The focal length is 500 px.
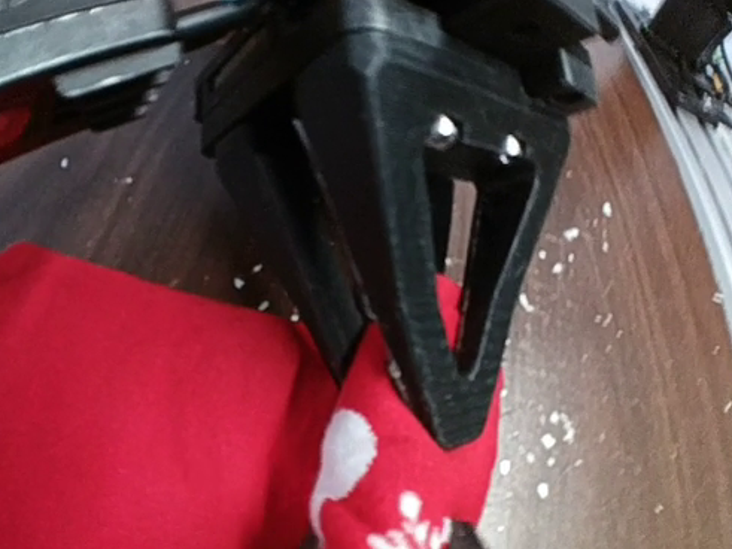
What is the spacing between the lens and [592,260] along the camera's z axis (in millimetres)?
180

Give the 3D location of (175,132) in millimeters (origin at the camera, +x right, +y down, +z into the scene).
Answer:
(-68, -51, 166)

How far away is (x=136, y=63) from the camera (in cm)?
6.5

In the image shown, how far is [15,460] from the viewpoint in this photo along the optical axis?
0.290 feet

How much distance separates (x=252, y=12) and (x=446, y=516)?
10.7 centimetres

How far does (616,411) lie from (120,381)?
143mm

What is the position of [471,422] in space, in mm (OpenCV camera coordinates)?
(22, 31, 99)

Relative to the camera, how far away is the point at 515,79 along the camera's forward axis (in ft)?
0.317

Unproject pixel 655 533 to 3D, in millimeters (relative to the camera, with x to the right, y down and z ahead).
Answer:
(87, 78, 120)

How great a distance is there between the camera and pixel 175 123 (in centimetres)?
16.9

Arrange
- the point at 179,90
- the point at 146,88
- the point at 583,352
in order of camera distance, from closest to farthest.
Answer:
the point at 146,88
the point at 583,352
the point at 179,90

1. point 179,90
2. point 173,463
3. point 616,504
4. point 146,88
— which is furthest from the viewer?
point 179,90

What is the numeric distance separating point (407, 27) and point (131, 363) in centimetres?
8.8

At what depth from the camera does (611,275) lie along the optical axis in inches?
7.04

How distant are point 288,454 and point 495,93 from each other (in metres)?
0.084

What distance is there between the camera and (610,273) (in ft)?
0.588

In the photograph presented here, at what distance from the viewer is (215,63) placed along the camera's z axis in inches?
4.69

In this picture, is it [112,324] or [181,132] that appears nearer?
[112,324]

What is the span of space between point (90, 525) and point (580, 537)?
4.83 inches

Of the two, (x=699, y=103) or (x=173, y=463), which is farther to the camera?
(x=699, y=103)

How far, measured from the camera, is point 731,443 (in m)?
0.145

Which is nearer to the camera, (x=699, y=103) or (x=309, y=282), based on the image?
(x=309, y=282)

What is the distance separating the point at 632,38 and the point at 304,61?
1.345 feet
